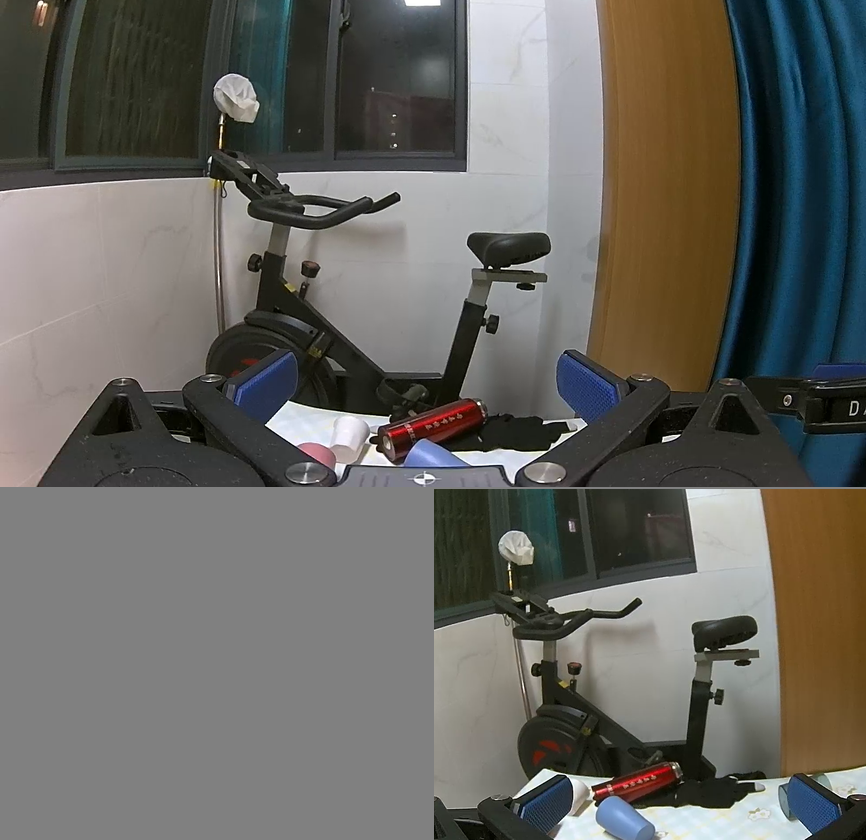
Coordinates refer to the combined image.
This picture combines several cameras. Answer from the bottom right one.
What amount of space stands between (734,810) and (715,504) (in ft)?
3.368

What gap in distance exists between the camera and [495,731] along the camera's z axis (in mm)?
1295

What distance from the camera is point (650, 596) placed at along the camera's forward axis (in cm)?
126.9

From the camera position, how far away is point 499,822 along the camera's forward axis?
7.2 centimetres

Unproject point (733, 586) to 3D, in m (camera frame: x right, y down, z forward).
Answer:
(0.299, -0.292, 1.161)

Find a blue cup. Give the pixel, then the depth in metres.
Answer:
(625,821), 0.525 metres

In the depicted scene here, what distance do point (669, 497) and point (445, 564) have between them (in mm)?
1078

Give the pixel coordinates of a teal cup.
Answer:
(784, 799)

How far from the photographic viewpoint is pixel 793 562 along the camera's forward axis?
1.822ft

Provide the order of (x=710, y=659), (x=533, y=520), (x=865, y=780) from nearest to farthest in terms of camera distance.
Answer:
(x=865, y=780)
(x=710, y=659)
(x=533, y=520)

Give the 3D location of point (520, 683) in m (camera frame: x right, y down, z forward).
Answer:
(-0.619, 0.079, 1.481)

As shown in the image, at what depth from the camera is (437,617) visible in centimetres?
115.6

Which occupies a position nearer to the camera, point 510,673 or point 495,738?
point 495,738

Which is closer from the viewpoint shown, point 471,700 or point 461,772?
point 461,772

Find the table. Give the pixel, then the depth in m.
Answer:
[722, 837], 0.509 m

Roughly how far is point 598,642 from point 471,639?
55.1 cm

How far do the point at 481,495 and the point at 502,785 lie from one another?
1.425 meters

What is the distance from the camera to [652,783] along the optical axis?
0.650 meters

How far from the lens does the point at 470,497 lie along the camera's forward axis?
136.4 centimetres

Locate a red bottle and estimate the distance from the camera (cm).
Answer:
(637, 782), 64.7 cm

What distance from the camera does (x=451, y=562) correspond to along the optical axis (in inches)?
53.12
